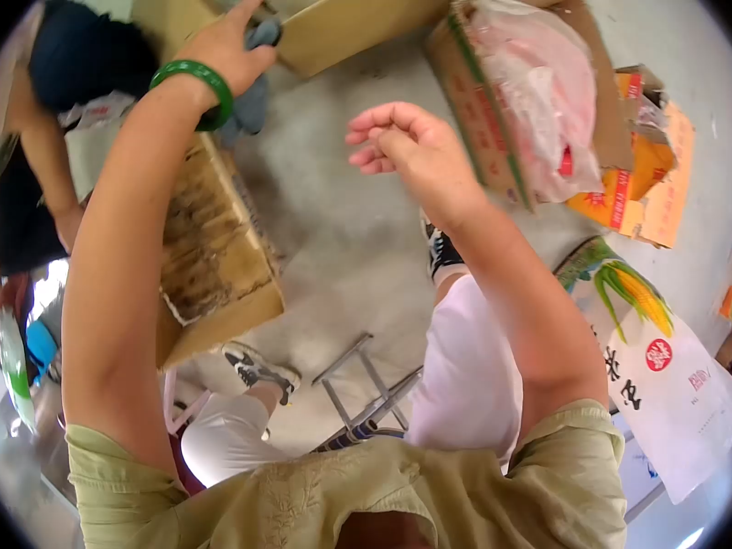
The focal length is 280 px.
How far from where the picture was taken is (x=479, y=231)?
205 mm

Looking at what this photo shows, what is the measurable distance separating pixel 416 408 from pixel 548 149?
0.356 metres

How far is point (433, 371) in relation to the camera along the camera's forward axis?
33.1 cm

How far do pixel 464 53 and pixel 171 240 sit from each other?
0.674m

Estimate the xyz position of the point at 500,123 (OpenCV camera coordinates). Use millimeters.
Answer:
(179, -201, 305)

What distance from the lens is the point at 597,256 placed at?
1.743 ft

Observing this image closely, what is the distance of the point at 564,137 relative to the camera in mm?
274

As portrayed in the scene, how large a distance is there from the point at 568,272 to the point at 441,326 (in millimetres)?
453

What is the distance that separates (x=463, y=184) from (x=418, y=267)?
1.562 feet

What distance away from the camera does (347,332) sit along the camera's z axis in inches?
29.83

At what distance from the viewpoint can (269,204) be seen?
588 millimetres

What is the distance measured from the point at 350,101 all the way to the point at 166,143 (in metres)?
0.448

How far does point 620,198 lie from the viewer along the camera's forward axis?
356mm

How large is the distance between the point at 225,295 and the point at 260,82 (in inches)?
20.73

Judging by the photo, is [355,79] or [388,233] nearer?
[355,79]

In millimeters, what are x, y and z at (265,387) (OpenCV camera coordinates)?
(-279, 316, 705)

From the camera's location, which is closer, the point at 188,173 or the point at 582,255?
the point at 188,173

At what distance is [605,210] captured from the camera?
0.406m

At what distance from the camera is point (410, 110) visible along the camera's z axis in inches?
8.23

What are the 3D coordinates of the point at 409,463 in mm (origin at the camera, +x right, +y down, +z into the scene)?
(38, 165, 203)
